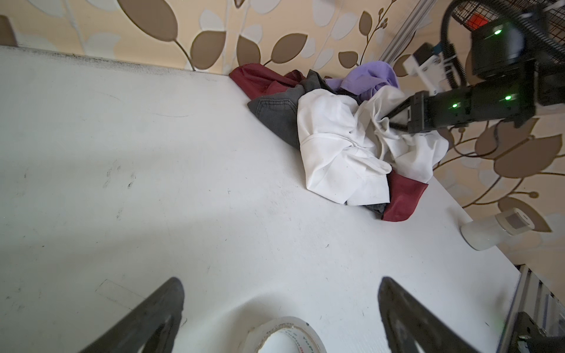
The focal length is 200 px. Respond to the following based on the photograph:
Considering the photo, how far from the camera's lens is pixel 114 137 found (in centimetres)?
28.4

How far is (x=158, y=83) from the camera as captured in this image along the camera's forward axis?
0.383 m

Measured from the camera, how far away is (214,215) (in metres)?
0.277

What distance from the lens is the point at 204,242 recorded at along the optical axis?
0.251m

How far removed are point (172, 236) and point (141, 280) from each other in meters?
0.050

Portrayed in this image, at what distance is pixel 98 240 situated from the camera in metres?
0.211

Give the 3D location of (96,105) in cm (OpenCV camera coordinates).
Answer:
(-28.5, -10.1, 30.3)

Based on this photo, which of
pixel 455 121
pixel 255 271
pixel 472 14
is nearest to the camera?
pixel 255 271

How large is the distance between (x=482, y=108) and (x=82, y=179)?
0.537 metres

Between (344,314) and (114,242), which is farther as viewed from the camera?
(344,314)

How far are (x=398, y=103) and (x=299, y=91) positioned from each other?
19.9 centimetres

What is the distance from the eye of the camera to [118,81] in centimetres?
34.8

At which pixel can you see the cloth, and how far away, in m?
(333,143), 0.374 m

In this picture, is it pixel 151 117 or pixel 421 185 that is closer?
pixel 151 117

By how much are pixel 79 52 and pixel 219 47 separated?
0.839 feet

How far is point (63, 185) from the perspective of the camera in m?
0.227

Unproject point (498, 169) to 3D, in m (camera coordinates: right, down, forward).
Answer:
(0.622, -0.017, 0.566)

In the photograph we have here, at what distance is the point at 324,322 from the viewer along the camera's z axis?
25.3 centimetres
